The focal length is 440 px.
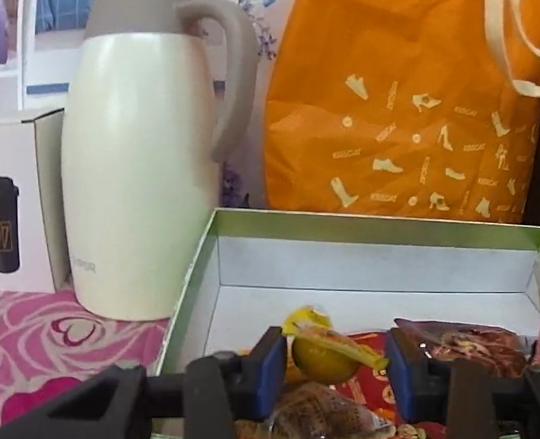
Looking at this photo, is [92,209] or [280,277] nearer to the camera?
[92,209]

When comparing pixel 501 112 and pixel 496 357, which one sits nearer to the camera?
pixel 496 357

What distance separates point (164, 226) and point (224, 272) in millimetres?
64

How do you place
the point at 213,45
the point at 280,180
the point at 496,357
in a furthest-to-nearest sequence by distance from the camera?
the point at 213,45 > the point at 280,180 > the point at 496,357

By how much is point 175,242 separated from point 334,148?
0.132 m

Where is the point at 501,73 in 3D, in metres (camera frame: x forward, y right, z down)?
(0.299, 0.177, -0.117)

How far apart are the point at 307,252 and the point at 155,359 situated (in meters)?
0.136

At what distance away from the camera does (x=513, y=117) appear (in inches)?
13.53

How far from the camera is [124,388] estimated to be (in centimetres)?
8.6

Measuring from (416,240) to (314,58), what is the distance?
15.3cm

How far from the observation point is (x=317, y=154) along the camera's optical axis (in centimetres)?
31.8

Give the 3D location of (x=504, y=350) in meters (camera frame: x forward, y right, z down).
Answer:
(0.250, 0.151, 0.086)

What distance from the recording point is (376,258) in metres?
0.327

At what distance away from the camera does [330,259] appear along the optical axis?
1.077ft

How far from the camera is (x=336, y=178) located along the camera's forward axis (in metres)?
0.326

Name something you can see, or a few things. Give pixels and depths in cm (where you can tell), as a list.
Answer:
- orange tote bag [410, 85]: 32.1 cm
- cream thermos jug [143, 168]: 28.7 cm
- white cup carton [7, 204]: 30.6 cm
- yellow wrapped sweet [324, 352]
- green box [369, 224]: 31.7 cm

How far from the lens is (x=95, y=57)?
275 millimetres

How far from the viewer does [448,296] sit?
33.3 cm
